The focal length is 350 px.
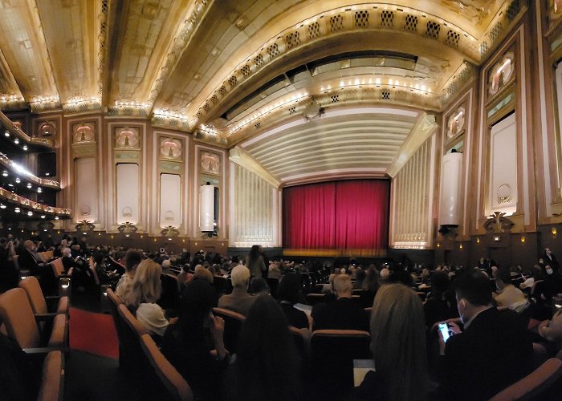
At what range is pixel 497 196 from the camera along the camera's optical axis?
837 centimetres

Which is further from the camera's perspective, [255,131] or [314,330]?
[255,131]

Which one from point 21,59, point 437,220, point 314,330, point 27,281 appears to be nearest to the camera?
point 314,330

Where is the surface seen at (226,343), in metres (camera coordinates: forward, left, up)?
(2.46, 0.38, -0.99)

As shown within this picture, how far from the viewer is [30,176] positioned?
14500mm

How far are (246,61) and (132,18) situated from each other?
144 inches

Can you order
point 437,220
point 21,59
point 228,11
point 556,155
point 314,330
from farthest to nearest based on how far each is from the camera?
point 21,59
point 437,220
point 228,11
point 556,155
point 314,330

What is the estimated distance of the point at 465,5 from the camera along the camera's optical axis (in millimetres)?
8586

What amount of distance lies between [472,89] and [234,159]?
11326 millimetres

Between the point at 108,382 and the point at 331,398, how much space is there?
1909 mm

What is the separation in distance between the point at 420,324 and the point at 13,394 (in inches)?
56.7

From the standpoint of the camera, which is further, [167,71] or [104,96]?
[104,96]

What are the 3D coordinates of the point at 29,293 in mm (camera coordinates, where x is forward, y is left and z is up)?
(2887, 2049, -755)

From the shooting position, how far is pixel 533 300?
435cm

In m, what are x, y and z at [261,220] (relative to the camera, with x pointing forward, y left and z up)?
(18.75, 1.04, -1.04)

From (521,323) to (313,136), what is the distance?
46.2 ft

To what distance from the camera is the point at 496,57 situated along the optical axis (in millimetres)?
8531

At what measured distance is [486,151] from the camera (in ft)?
28.9

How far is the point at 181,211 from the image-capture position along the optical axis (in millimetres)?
16453

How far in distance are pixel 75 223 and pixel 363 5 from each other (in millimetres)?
14211

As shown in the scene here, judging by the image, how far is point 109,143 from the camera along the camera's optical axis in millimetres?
15750

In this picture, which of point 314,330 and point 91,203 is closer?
point 314,330

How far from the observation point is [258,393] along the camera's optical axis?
123cm
